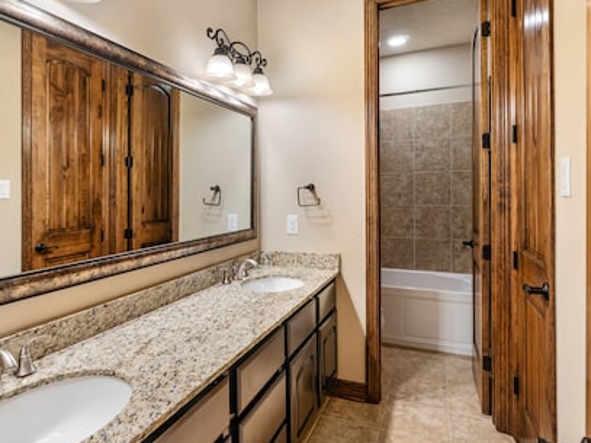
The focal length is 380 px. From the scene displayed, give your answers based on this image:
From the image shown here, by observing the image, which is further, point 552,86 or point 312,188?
point 312,188

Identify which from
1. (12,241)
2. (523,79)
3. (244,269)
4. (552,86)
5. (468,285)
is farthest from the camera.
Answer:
(468,285)

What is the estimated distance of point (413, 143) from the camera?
388 cm

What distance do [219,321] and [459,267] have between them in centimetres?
295

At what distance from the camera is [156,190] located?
1691 millimetres

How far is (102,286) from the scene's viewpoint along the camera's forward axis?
4.52ft

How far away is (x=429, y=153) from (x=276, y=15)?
207 centimetres

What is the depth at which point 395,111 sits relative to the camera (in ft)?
12.8

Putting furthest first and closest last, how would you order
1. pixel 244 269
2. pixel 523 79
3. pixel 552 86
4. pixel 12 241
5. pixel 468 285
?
pixel 468 285 > pixel 244 269 > pixel 523 79 > pixel 552 86 > pixel 12 241

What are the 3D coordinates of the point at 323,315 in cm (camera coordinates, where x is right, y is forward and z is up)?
(14, 223, -52)

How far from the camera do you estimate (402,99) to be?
3869 millimetres

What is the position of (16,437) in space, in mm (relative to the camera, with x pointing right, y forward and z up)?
(-701, 935, -539)

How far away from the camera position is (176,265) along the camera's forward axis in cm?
181

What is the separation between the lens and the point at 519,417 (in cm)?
211

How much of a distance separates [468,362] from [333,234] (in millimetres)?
1538

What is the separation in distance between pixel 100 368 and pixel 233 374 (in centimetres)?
40

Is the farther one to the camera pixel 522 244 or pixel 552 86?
pixel 522 244

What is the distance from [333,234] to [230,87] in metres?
1.11

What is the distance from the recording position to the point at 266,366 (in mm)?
1502

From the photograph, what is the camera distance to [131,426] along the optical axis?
33.0 inches

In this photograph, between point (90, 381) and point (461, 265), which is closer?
point (90, 381)

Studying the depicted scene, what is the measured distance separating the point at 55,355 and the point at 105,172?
2.09 ft

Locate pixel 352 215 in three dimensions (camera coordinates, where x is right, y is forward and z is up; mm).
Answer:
(334, 2423, 45)
